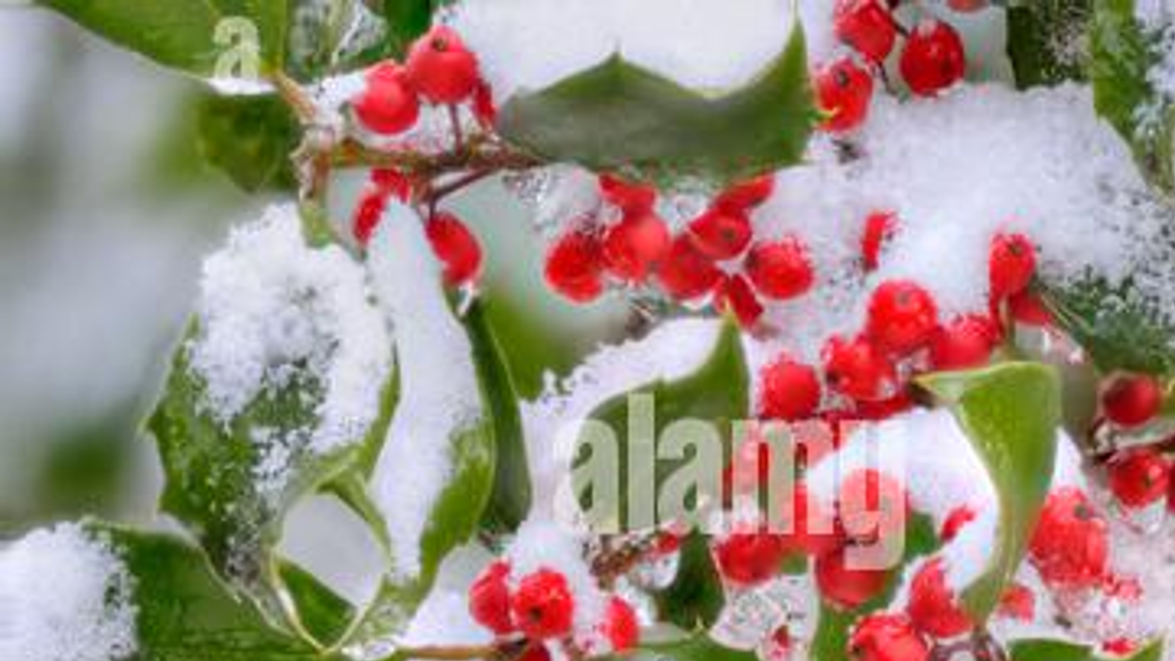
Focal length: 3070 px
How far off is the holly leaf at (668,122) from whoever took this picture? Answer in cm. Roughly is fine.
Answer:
Approx. 34 centimeters
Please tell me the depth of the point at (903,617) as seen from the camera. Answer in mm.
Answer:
Approx. 340 millimeters
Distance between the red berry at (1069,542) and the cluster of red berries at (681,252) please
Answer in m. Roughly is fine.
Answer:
Approx. 0.06 meters
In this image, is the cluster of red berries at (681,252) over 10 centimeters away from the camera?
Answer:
Yes
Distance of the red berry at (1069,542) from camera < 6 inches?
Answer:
No
